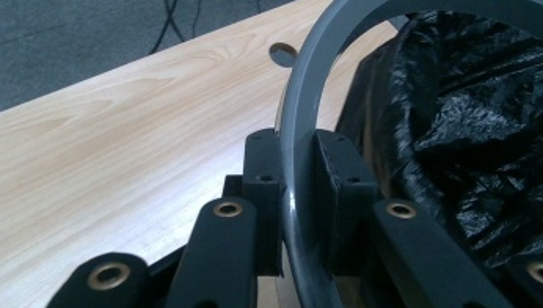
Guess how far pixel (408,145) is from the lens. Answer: approximately 14.8 centimetres
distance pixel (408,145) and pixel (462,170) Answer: approximately 18.9 centimetres
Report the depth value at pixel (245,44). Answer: approximately 51.8 centimetres
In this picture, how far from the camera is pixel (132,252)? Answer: approximately 34.6 centimetres
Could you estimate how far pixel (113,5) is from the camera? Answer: approximately 127.5 centimetres
